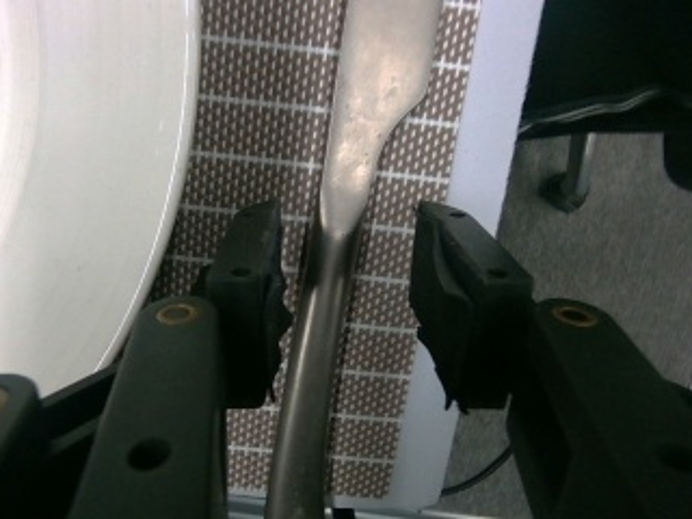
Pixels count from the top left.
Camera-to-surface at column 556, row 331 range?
65 millimetres

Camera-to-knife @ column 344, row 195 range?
110 millimetres

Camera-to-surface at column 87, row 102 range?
83 millimetres

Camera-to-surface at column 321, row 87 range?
107 millimetres

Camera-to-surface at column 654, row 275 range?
829 millimetres

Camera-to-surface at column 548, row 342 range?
64 millimetres

